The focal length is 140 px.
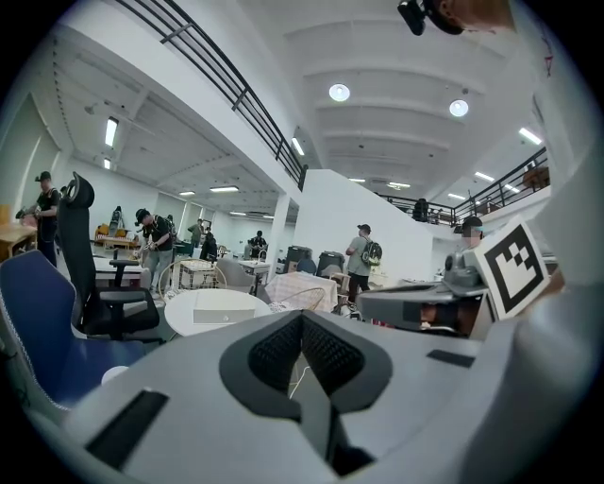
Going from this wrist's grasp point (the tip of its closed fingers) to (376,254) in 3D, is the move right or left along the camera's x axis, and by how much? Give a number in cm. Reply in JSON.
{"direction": "right", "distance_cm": 182.7}

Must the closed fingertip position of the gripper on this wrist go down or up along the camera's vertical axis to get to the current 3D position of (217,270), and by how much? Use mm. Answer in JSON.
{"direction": "down", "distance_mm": 233}

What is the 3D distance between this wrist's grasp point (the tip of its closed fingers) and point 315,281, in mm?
1814

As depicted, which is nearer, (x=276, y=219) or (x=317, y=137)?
(x=276, y=219)

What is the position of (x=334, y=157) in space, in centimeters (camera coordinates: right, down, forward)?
(167.7, -436.2, 667.4)

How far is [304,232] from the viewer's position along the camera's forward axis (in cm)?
428.1

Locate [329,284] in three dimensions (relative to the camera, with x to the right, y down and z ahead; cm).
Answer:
(36.2, 56.0, 180.3)

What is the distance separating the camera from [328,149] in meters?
6.209

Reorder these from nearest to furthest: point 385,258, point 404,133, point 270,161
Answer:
point 270,161 → point 385,258 → point 404,133

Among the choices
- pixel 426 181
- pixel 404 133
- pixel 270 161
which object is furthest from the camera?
pixel 426 181

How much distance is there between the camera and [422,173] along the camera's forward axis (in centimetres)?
583.4

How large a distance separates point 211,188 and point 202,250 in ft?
6.229

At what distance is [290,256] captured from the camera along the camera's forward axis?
351.1 centimetres

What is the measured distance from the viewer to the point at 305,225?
430.2cm

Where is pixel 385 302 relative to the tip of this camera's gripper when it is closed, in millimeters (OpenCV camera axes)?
(73, 5, 10)

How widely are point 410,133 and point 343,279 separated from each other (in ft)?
20.104

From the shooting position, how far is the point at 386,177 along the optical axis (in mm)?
7201

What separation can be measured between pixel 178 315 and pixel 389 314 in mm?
697

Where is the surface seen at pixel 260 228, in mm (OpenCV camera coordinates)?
(-1977, -614, 6495)

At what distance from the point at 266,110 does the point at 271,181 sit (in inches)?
63.90

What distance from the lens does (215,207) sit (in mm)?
5907

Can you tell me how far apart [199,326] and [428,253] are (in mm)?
4772

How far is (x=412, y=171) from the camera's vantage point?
19.677ft

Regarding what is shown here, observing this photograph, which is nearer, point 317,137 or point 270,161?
point 270,161

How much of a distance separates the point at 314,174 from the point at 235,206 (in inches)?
151.80

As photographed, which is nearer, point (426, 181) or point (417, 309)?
point (417, 309)

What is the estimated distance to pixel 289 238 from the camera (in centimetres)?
624.8
